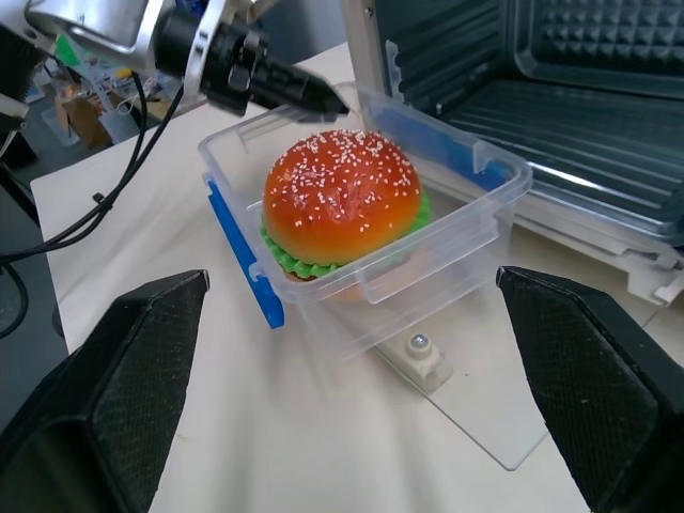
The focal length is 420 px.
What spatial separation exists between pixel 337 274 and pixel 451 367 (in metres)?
0.092

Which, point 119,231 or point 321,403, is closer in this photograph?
point 321,403

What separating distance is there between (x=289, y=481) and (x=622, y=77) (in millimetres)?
385

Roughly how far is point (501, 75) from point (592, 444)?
40.5 centimetres

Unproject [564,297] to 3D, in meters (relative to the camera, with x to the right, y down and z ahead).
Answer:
(0.042, 0.008, 0.076)

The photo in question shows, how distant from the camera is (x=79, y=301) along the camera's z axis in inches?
14.08

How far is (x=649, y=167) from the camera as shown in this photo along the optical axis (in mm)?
257

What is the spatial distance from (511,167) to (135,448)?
8.00 inches

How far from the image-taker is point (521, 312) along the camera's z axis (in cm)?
9.3

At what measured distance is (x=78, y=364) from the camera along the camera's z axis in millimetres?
62

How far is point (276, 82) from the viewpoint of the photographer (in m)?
0.282

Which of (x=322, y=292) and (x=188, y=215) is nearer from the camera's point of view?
(x=322, y=292)

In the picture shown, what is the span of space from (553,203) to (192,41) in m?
0.241

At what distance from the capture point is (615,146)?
0.922ft

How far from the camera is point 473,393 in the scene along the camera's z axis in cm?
21.2

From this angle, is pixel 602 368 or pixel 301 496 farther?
pixel 301 496

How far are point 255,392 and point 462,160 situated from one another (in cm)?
18.3

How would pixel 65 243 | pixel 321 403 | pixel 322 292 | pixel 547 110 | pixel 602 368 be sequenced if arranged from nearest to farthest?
pixel 602 368 → pixel 322 292 → pixel 321 403 → pixel 547 110 → pixel 65 243

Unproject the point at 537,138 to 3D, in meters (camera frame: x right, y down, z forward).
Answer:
(0.150, -0.087, 0.313)

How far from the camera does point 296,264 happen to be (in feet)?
0.720

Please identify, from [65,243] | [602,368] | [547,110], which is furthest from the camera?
[65,243]

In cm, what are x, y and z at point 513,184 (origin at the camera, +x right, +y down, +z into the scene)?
(8.4, -3.3, 19.9)

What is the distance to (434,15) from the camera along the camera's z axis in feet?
1.072
